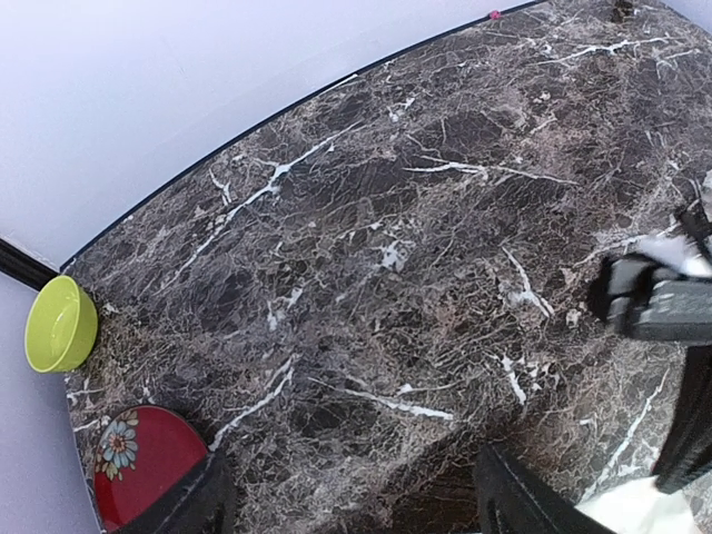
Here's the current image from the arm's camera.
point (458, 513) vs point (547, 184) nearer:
point (458, 513)
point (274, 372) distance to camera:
30.5 centimetres
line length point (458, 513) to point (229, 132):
47.9 centimetres
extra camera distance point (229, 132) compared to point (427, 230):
13.2 centimetres
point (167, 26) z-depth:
31.2 centimetres
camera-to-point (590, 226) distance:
29.0 centimetres
